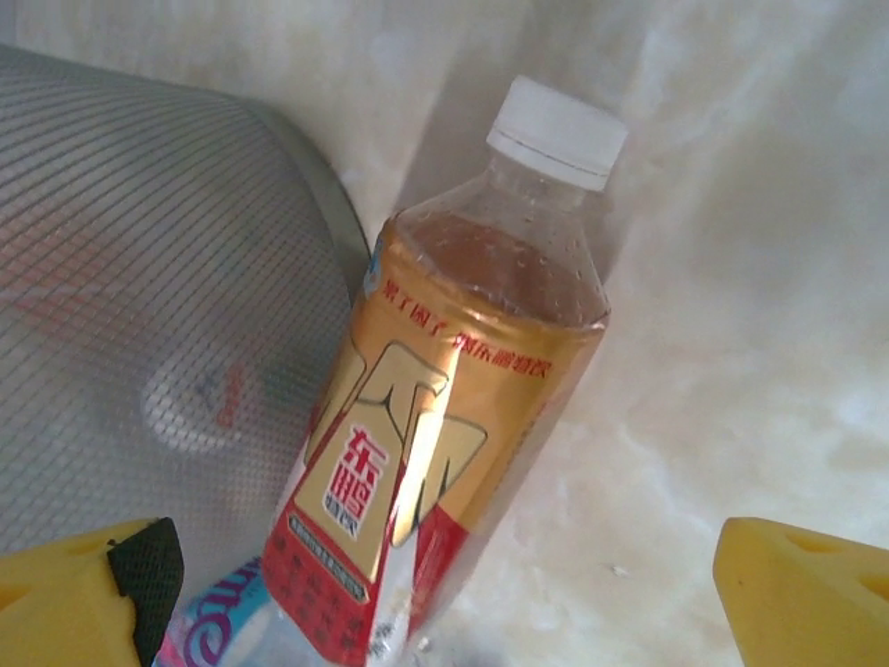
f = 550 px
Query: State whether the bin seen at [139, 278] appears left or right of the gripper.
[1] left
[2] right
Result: 1
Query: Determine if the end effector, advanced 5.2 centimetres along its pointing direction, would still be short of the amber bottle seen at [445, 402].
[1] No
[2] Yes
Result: 1
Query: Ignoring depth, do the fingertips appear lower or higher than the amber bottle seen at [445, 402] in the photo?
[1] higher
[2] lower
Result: 2
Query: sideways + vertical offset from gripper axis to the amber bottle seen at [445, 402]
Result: 0.0 centimetres left; 0.4 centimetres up
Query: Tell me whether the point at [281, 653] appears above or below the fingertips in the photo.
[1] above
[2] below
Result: 2
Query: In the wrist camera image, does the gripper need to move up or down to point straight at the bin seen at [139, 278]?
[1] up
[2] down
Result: 1
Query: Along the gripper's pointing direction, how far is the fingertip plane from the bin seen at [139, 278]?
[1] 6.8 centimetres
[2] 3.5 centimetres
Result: 1
